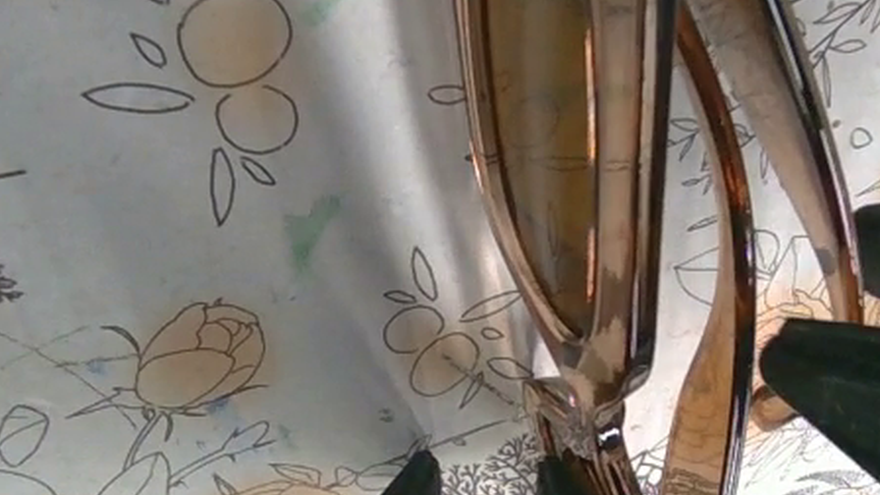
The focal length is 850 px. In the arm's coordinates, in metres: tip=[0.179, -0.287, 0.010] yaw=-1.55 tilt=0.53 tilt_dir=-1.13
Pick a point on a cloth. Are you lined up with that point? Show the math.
Cloth: at (89, 291)
Where the gripper would land: (473, 445)
Error right in the image ≈ -0.052 m
Error up in the image ≈ 0.049 m
Image right, in the arm's axes = (cos(yaw), sin(yaw)) = (cos(-1.55), sin(-1.55)) = (0.021, -1.000)
Image up, in the arm's axes = (-sin(yaw), cos(yaw)) = (1.000, 0.021)
Move = error right * image right + error up * image up = -0.052 * (0.021, -1.000) + 0.049 * (1.000, 0.021) = (0.048, 0.053) m
Goal = tip + move = (0.179, -0.287) + (0.048, 0.053) = (0.227, -0.234) m
Distance to move = sqrt(0.048^2 + 0.053^2) = 0.072 m
Lined up (within 0.02 m)? 0.072 >= 0.02, so no
